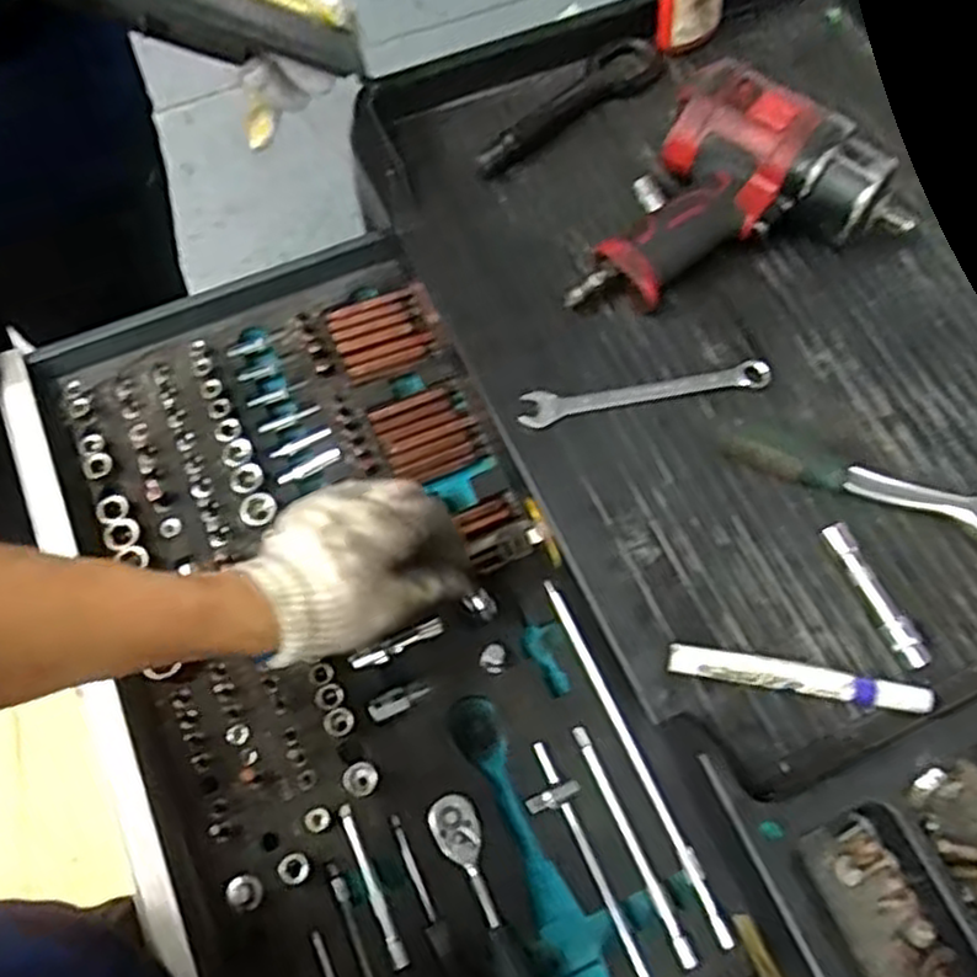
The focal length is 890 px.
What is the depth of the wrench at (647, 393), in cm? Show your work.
Edges: (518, 416), (772, 377)
True size parallel to the image plane: about 16.9 cm
Size in pixels = sqrt((772 - 518)^2 + (416 - 377)^2) = 257 px
Distance from the camera = focal length * true size / size in pixels = 890 * 16.9 / 257 = 58.5 cm
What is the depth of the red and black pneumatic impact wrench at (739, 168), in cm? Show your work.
Edges: (564, 303), (898, 200)
True size parallel to the image plane: about 24.0 cm
Size in pixels = sqrt((898 - 564)^2 + (303 - 200)^2) = 350 px
Distance from the camera = focal length * true size / size in pixels = 890 * 24.0 / 350 = 61.0 cm
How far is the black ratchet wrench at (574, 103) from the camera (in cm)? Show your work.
Edges: (475, 164), (662, 55)
True size parallel to the image plane: about 16.5 cm
Size in pixels = sqrt((662 - 475)^2 + (164 - 55)^2) = 216 px
Distance from the camera = focal length * true size / size in pixels = 890 * 16.5 / 216 = 68.0 cm
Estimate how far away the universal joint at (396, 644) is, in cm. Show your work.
Edges: (352, 668), (443, 625)
True size parallel to the image plane: about 7.0 cm
Size in pixels = sqrt((443 - 352)^2 + (668 - 625)^2) = 101 px
Distance from the camera = focal length * true size / size in pixels = 890 * 7.0 / 101 = 61.7 cm
